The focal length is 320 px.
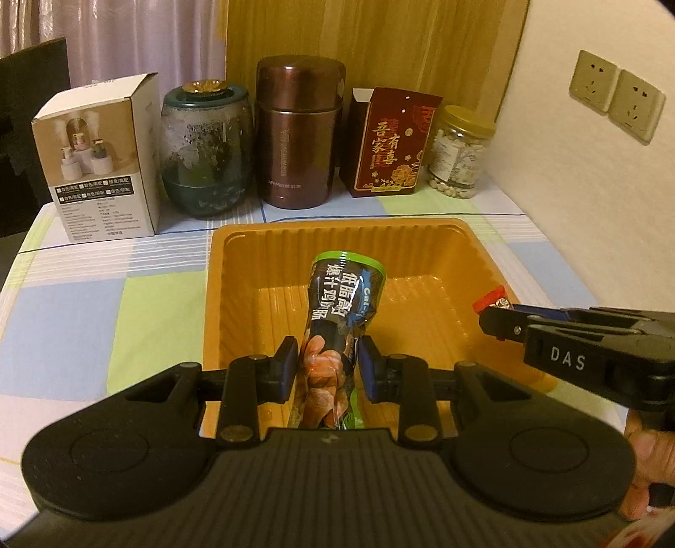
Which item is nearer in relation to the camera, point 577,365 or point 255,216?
point 577,365

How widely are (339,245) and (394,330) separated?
0.327ft

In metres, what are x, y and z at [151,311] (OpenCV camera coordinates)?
(-0.177, 0.045, 0.277)

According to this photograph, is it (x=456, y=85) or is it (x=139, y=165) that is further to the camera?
(x=456, y=85)

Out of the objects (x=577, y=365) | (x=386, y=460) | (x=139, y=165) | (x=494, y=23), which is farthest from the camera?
(x=494, y=23)

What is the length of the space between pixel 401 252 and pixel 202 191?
0.244m

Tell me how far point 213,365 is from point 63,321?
0.705 feet

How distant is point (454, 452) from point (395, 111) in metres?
0.398

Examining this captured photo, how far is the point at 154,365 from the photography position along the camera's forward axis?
9.41 inches

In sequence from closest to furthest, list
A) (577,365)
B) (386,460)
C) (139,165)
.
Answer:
1. (386,460)
2. (577,365)
3. (139,165)

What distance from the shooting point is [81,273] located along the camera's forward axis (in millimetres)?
290

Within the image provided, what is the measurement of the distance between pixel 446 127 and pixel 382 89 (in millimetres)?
158

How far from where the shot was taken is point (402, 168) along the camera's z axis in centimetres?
43.8

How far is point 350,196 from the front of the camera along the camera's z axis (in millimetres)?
454

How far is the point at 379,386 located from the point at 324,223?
0.730ft

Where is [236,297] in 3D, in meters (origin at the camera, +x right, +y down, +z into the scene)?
(-0.083, 0.027, 0.270)

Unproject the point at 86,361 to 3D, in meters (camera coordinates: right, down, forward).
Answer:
(-0.230, 0.090, 0.222)

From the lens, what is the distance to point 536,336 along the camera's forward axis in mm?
121

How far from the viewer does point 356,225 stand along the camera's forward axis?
305 mm

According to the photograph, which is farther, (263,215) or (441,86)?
(441,86)

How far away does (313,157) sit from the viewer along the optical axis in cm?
38.2

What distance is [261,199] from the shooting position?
0.427 metres

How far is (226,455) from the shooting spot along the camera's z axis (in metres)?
0.052
